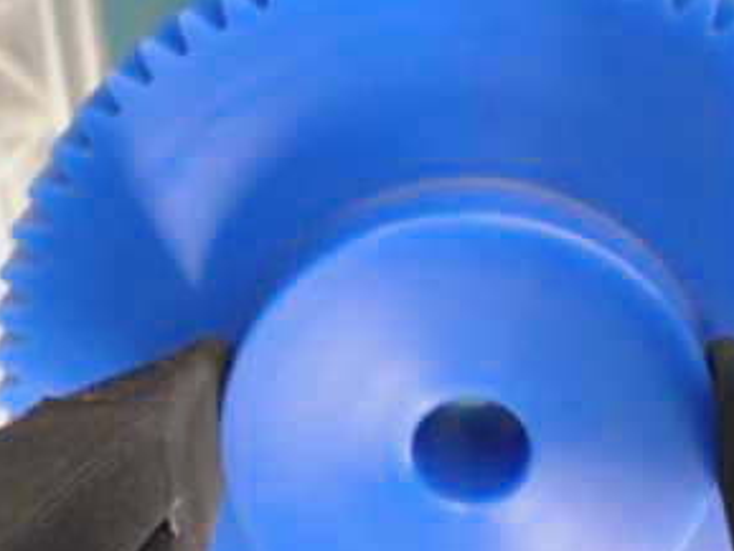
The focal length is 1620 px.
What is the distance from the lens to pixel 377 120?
0.161 metres

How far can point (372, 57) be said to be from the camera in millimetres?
159

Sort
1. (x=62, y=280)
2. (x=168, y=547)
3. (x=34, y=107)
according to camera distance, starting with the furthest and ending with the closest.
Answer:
(x=34, y=107) > (x=62, y=280) > (x=168, y=547)

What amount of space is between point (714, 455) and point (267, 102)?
5.7 cm

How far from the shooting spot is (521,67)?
158 mm

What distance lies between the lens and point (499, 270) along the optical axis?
6.03 inches

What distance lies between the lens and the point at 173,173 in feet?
0.539

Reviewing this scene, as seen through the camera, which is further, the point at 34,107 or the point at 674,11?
the point at 34,107

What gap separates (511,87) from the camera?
0.159 metres

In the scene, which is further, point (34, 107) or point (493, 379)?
point (34, 107)

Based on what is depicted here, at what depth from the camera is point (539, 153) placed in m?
0.160

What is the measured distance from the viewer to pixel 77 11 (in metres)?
0.246

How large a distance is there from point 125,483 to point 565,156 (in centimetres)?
5.4

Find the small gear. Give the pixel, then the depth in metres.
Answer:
[491, 217], 0.151 metres

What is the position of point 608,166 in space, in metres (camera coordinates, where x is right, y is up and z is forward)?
(0.024, 0.011, 0.160)

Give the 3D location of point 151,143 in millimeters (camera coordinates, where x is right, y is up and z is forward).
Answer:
(-21, 13, 163)

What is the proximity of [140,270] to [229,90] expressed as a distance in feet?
0.069

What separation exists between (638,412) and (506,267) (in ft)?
0.064
